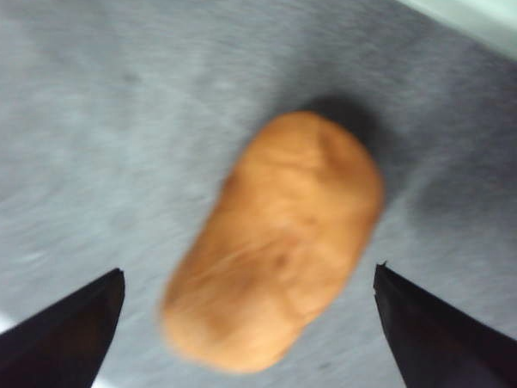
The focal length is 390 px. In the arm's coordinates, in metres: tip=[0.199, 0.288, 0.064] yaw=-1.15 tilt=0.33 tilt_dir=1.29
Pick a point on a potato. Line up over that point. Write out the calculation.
Potato: at (272, 240)
Where the gripper would land: (252, 280)
Error right in the picture ≈ 0.007 m
Error up in the picture ≈ 0.016 m
Picture right, in the arm's axes = (cos(yaw), sin(yaw)) = (cos(-1.15), sin(-1.15)) = (0.408, -0.913)
Picture up, in the arm's axes = (-sin(yaw), cos(yaw)) = (0.913, 0.408)
Move = error right * picture right + error up * picture up = 0.007 * (0.408, -0.913) + 0.016 * (0.913, 0.408) = (0.017, 0.000) m
New position = tip + move = (0.199, 0.288) + (0.017, 0.000) = (0.216, 0.288) m
Length of the move = sqrt(0.017^2 + 0.000^2) = 0.017 m
Lined up before moving (within 0.02 m)? 0.017 < 0.02, so yes
